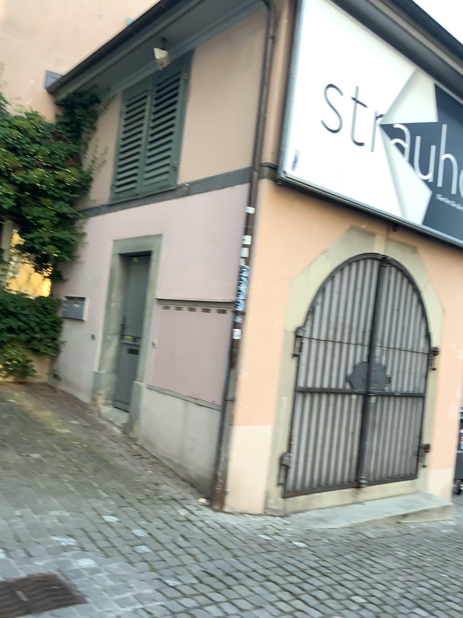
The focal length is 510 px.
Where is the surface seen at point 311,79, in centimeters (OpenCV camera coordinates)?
(72, -200, 461)

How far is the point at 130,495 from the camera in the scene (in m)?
4.14

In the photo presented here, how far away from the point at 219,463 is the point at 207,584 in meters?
1.50

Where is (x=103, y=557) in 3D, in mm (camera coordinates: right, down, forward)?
(-752, 1512, 3043)

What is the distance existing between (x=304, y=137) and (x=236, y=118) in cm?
75

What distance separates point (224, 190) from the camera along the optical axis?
15.7 feet

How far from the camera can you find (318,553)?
3.86 m

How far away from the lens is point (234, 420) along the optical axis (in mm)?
4461

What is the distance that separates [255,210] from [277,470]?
249 cm

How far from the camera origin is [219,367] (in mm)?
4562

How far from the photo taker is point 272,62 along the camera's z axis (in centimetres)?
457

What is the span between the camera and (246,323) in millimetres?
4516

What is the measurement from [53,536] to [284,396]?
248 cm

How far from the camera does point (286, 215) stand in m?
4.79

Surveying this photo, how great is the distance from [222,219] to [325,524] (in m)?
2.92

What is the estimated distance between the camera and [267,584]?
3111mm

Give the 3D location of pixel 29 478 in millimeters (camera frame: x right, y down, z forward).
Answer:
(-1568, 1364, 3990)
